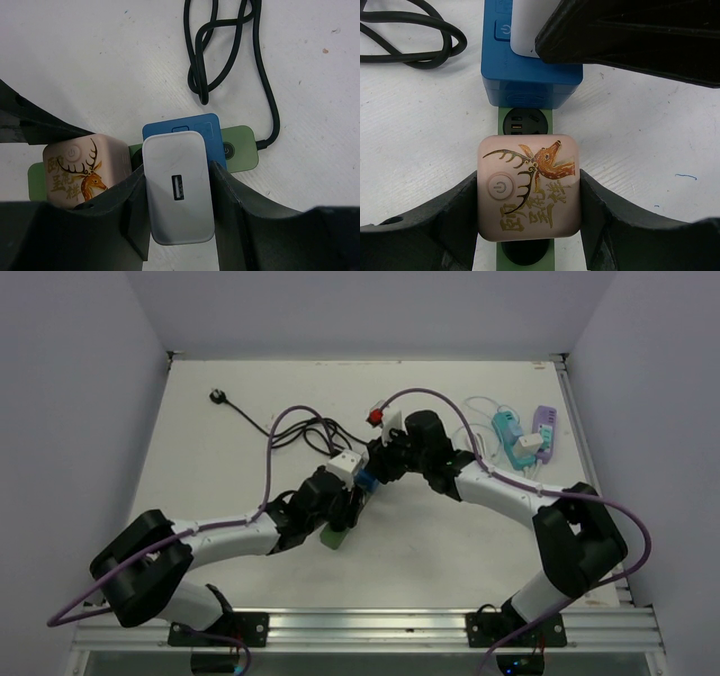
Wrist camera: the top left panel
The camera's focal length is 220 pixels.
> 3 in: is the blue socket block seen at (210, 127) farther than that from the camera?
Yes
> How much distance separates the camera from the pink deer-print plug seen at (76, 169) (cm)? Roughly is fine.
Close to 17 cm.
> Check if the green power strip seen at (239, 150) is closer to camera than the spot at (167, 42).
Yes
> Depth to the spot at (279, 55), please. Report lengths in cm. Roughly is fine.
Approximately 26 cm.
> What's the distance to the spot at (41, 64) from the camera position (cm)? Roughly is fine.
29 cm, roughly.
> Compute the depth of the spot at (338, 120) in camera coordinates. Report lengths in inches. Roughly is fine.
9 in or so.
